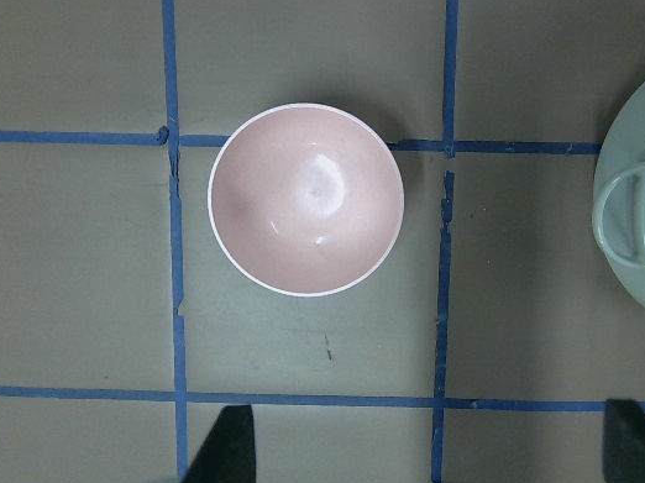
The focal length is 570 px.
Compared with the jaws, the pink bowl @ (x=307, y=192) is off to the left.
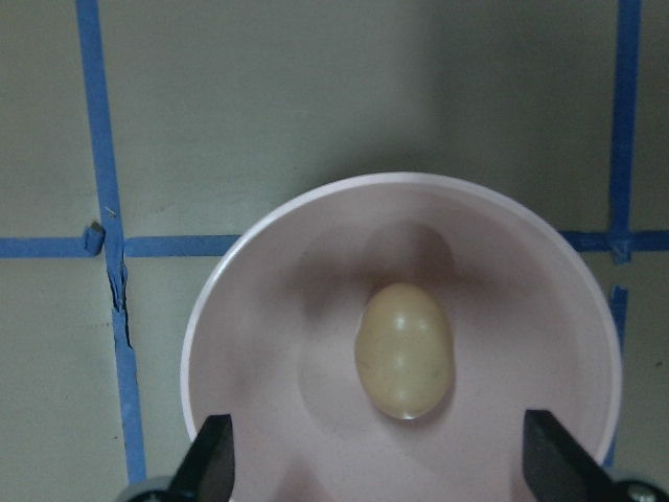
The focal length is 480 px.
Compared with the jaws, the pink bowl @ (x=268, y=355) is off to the left.
